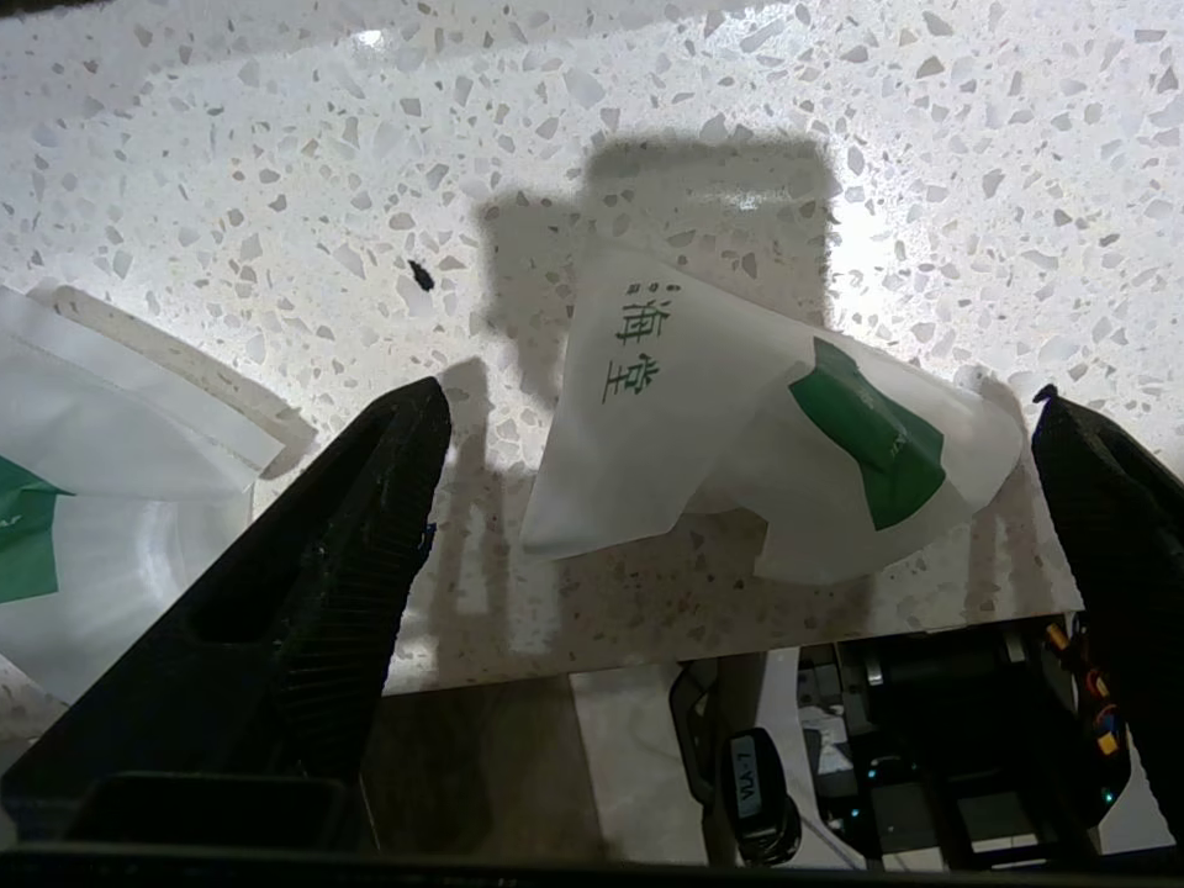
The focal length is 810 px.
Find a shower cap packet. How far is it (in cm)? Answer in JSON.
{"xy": [11, 518], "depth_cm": 13.3}
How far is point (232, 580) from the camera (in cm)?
8.7
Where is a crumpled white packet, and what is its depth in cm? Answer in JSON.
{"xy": [750, 433], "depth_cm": 11.7}
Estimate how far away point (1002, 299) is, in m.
0.149
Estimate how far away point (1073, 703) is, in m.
0.903
